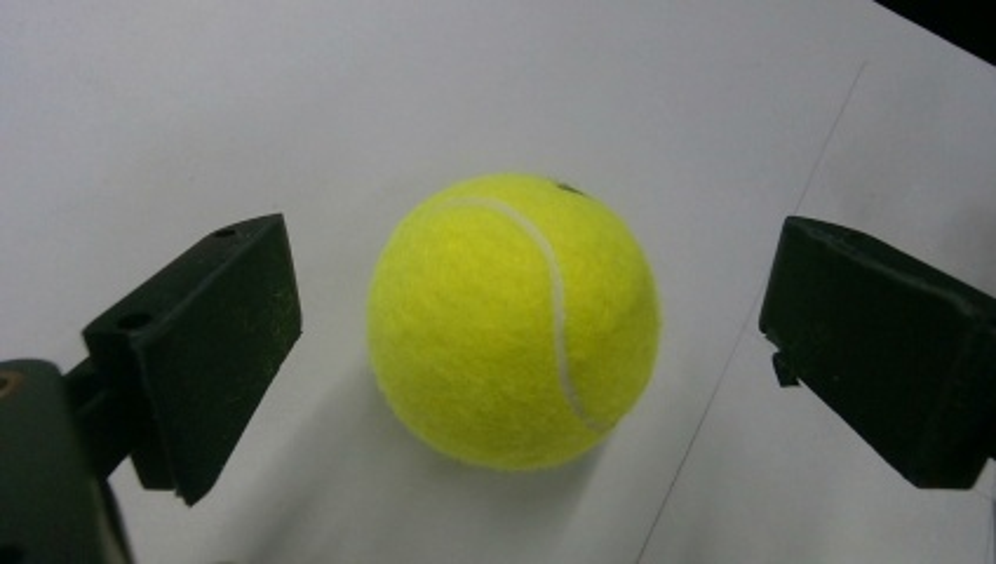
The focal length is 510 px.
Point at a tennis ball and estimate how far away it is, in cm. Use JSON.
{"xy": [513, 316], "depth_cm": 8.7}
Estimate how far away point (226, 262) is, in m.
0.07
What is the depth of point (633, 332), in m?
0.10
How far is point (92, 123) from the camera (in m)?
0.16
